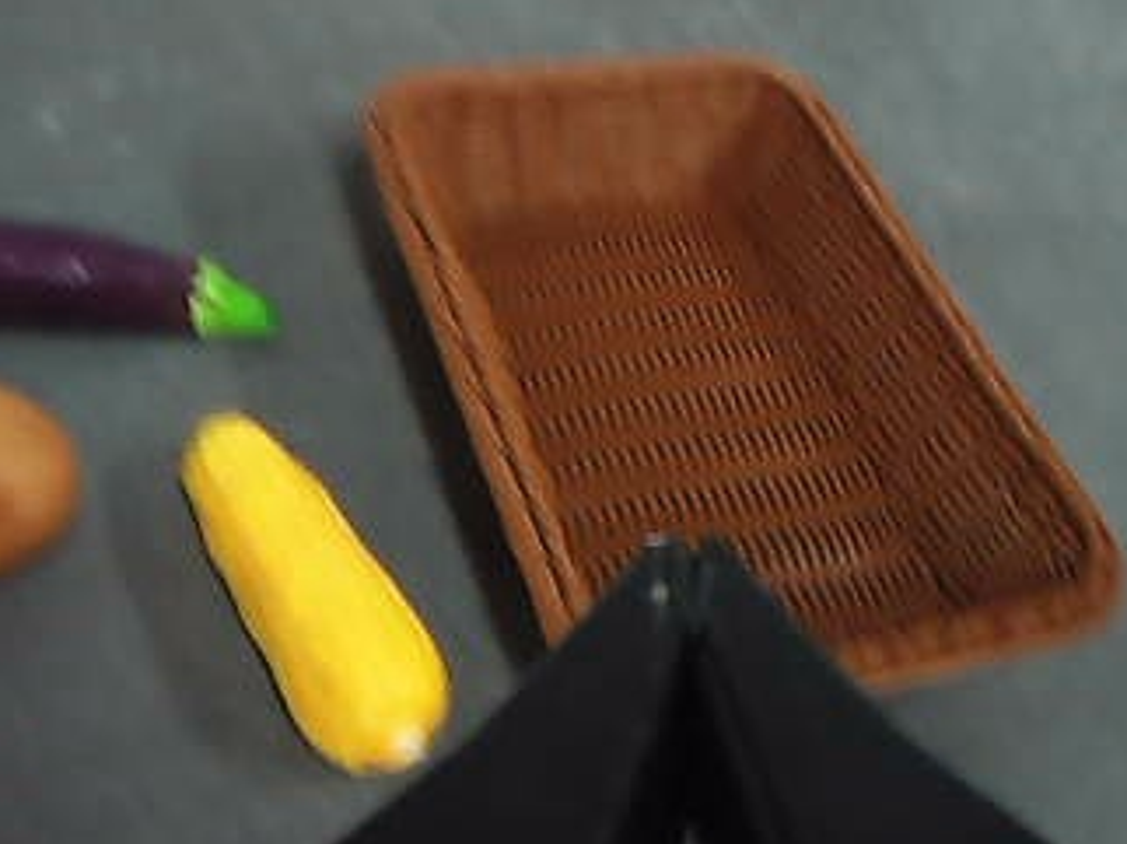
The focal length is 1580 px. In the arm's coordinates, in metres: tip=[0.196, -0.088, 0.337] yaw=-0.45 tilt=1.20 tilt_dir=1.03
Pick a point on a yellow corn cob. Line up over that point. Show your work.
Yellow corn cob: at (358, 670)
Where the gripper would land: below the picture
Offset right in the picture ≈ -0.027 m
Offset up in the picture ≈ 0.178 m
Picture right, in the arm's axes = (cos(yaw), sin(yaw)) = (cos(-0.45), sin(-0.45)) = (0.900, -0.435)
Picture up, in the arm's axes = (-sin(yaw), cos(yaw)) = (0.435, 0.900)
Move = offset right × picture right + offset up × picture up = -0.027 × (0.900, -0.435) + 0.178 × (0.435, 0.900) = (0.053, 0.172) m
Goal = tip + move = (0.196, -0.088) + (0.053, 0.172) = (0.249, 0.084) m
Distance to move = √(0.053² + 0.172²) = 0.180 m
Lined up before moving (within 0.02 m)? 0.180 ≥ 0.02, so no
